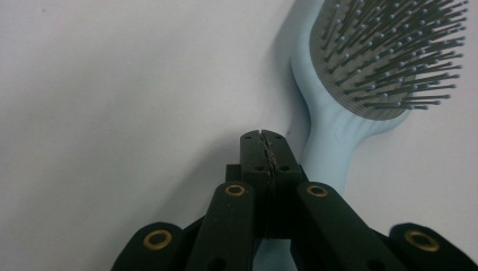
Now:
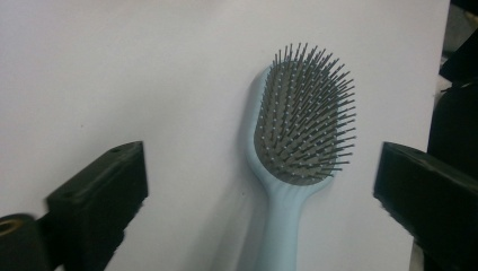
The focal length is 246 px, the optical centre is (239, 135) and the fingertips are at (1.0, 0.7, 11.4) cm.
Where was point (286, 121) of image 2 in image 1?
[362, 22]
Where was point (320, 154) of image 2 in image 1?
[402, 79]
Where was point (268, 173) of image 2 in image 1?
[324, 88]
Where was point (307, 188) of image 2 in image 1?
[375, 123]
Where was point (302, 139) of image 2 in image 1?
[379, 53]
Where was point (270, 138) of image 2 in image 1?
[334, 39]
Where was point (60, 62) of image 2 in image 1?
out of view
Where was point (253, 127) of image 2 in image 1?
[310, 20]
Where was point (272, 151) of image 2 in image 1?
[334, 58]
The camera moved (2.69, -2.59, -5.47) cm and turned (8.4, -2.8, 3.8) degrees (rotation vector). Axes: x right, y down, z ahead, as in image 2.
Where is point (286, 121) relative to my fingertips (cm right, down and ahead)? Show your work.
In image 1: (362, 22)
Lens distortion: small
Corrected for the turn = (362, 22) rotated by (-8.4, 2.8, -3.8) degrees = (363, 53)
Parallax in x = 363 − 286 = 77 px
Pixels from centre = 363 − 239 = 124 px
Depth = (focal length × move right − pixels from centre × move ahead) ÷ parallax = (246 × 2.69 − 124 × (-5.47)) ÷ 77 = (661.74 − (-678.28)) ÷ 77 = 1340.02 ÷ 77 = 17.4 cm
Right of the camera = (x − centre x) × depth ÷ focal length = (286 − 239) × 17.4 ÷ 246 = 3.3 cm
Down from the camera = (y − centre y) × depth ÷ focal length = (121 − 135) × 17.4 ÷ 246 = -1.0 cm
From the fingertips = (right, down, depth) − fingertips = (3.3, -1.0, 17.4) − (1.0, 0.7, 11.4) = (2.3, -1.7, 6.0) cm
Between the fingers? no
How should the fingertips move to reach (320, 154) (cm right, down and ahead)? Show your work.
In image 1: (402, 79)
Lens distortion: small
Corrected for the turn = (402, 79) rotated by (-8.4, 2.8, -3.8) degrees = (412, 104)
Parallax in x = 412 − 320 = 92 px
Pixels from centre = 412 − 239 = 173 px
Depth = (focal length × move right − pixels from centre × move ahead) ÷ parallax = (246 × 2.69 − 173 × (-5.47)) ÷ 92 = (661.74 − (-946.31)) ÷ 92 = 1608.05 ÷ 92 = 17.5 cm
Right of the camera = (x − centre x) × depth ÷ focal length = (320 − 239) × 17.5 ÷ 246 = 5.8 cm
Down from the camera = (y − centre y) × depth ÷ focal length = (154 − 135) × 17.5 ÷ 246 = 1.4 cm
From the fingertips = (right, down, depth) − fingertips = (5.8, 1.4, 17.5) − (1.0, 0.7, 11.4) = (4.8, 0.7, 6.1) cm
Between the fingers? no
